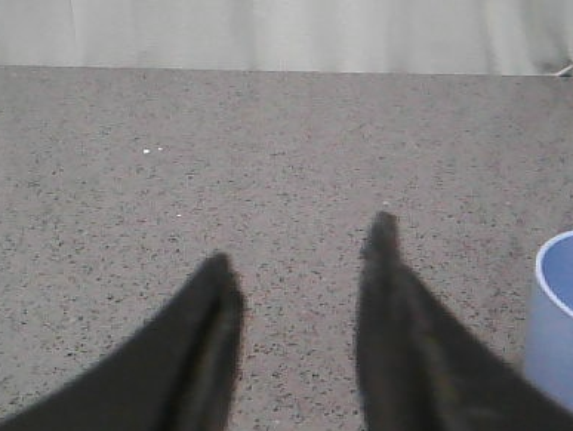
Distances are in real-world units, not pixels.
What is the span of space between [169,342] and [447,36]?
715 mm

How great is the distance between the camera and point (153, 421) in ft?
0.23

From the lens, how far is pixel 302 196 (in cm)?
56.4

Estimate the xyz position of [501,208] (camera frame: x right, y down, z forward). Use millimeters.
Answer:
(164, -6, 552)

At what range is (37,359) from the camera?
42.2 centimetres

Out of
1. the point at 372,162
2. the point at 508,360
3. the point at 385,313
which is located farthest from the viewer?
the point at 372,162

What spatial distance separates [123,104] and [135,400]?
65.1cm

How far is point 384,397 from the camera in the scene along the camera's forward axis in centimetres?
10.4

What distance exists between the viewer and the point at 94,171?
59.3 centimetres

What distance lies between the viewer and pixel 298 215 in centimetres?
54.1

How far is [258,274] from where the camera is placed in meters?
0.48

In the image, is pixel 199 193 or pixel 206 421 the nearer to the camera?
pixel 206 421

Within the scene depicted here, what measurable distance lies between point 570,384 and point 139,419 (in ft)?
0.92

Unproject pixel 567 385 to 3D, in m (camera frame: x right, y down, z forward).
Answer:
(0.119, 0.071, 0.312)

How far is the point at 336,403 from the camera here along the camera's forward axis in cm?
39.5

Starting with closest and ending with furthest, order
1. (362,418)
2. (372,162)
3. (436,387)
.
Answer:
1. (436,387)
2. (362,418)
3. (372,162)

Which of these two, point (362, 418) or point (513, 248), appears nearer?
point (362, 418)

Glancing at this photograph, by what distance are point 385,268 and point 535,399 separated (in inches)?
1.49

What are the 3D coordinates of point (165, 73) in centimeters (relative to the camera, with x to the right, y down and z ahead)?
(-12.8, -15.0, 76.1)

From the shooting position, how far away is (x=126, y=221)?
1.752 feet

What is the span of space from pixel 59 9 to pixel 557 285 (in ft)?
1.91

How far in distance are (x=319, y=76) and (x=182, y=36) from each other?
148mm

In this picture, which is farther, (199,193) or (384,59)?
(384,59)
